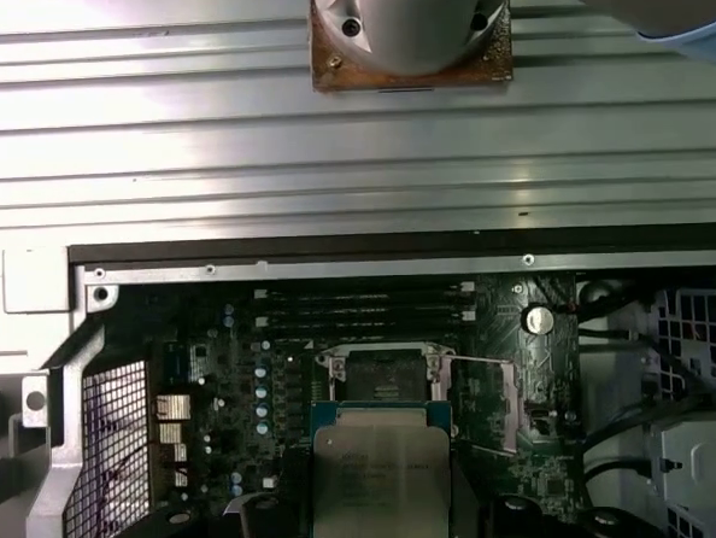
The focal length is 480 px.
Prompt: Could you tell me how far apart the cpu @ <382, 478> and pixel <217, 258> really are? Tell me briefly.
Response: About 12 cm, straight-line.

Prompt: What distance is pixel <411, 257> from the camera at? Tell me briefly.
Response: The camera is 21 cm from pixel <411, 257>.

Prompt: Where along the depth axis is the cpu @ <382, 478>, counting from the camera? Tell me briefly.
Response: It's roughly 15 cm from the lens.

